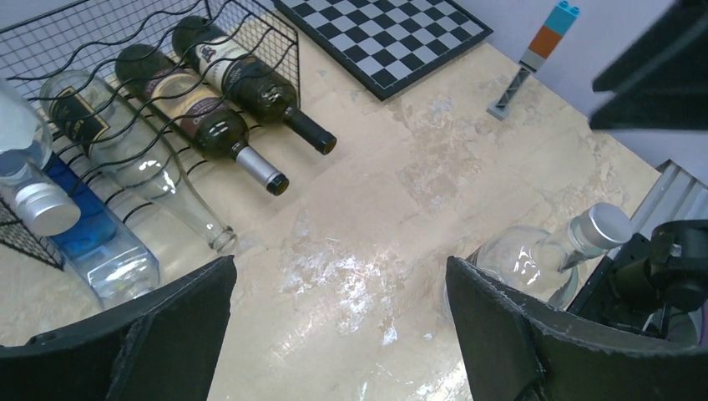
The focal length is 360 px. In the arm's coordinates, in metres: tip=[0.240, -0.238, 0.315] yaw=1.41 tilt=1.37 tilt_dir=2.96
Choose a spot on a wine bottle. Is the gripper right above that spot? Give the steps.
Wine bottle: at (134, 154)
Spot straight below the gripper: (314, 358)
Gap right in the image ≈ -0.225 m
Gap up in the image ≈ 0.203 m
Image right, in the arm's axes = (cos(yaw), sin(yaw)) = (cos(1.41), sin(1.41)) = (0.160, 0.987)
Image up, in the arm's axes = (-sin(yaw), cos(yaw)) = (-0.987, 0.160)
Move = gap right · image right + gap up · image up = -0.225 · (0.160, 0.987) + 0.203 · (-0.987, 0.160) = (-0.236, -0.190) m
New position = tip + move = (0.240, -0.238) + (-0.236, -0.190) = (0.004, -0.428) m
Distance to move = √((-0.236)² + (-0.190)²) = 0.303 m
Lined up (within 0.02 m)? 0.303 ≥ 0.02, so no
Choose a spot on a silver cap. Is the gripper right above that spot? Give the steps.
Silver cap: at (48, 210)
Spot straight below the gripper: (314, 358)
Gap right in the image ≈ -0.214 m
Gap up in the image ≈ 0.078 m
Image right, in the arm's axes = (cos(yaw), sin(yaw)) = (cos(1.41), sin(1.41)) = (0.160, 0.987)
Image up, in the arm's axes = (-sin(yaw), cos(yaw)) = (-0.987, 0.160)
Move = gap right · image right + gap up · image up = -0.214 · (0.160, 0.987) + 0.078 · (-0.987, 0.160) = (-0.111, -0.199) m
New position = tip + move = (0.240, -0.238) + (-0.111, -0.199) = (0.129, -0.437) m
Distance to move = √((-0.111)² + (-0.199)²) = 0.228 m
Lined up (within 0.02 m)? 0.228 ≥ 0.02, so no
